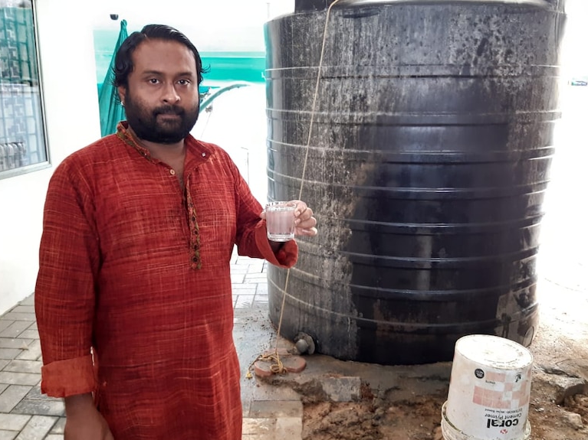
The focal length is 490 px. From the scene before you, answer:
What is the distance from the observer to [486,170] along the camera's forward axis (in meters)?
3.18

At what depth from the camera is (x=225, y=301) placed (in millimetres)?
1697

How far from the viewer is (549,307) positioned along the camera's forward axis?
4.56 meters

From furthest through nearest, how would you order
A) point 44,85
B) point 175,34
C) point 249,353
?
point 44,85 > point 249,353 > point 175,34

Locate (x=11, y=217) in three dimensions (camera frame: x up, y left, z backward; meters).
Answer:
(0.02, 2.54, -4.40)

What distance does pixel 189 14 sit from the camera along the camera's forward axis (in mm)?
7638

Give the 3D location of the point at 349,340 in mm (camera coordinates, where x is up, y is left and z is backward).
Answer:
(-878, -400, -3533)

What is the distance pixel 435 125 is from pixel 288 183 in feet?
3.71

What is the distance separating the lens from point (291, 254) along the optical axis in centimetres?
185

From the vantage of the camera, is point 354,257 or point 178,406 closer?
point 178,406

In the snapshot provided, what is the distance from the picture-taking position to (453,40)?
9.86 ft

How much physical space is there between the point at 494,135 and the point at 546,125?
52 centimetres

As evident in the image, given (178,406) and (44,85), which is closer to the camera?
(178,406)

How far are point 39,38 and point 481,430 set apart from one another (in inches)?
200

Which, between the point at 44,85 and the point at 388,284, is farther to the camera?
the point at 44,85

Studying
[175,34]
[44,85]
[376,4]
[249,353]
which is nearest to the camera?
[175,34]

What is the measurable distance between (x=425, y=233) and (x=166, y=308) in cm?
209

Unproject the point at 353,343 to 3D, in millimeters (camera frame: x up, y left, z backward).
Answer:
(-893, -427, -3525)

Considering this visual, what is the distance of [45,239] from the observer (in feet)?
4.52

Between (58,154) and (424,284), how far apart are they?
4173 mm

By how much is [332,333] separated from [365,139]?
1.43 meters

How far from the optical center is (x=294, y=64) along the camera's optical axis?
342cm

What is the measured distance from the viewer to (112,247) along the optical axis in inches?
57.8
